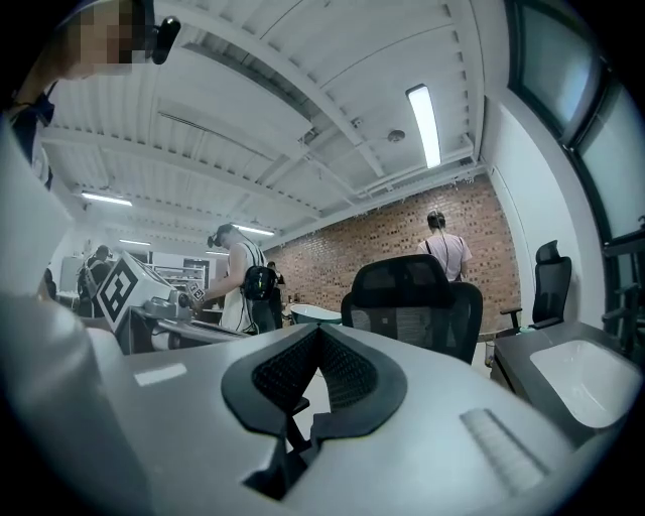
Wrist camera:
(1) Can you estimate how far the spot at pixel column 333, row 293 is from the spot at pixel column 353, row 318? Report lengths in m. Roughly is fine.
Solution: about 2.73 meters
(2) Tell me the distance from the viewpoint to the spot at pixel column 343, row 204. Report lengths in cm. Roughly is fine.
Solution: about 338 centimeters
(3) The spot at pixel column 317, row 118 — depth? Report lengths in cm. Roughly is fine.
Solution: about 145 centimeters
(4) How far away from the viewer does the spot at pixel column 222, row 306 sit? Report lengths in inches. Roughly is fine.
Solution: about 78 inches
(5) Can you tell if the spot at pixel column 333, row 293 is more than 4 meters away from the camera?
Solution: nope
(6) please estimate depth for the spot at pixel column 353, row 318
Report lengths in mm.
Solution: about 594 millimeters
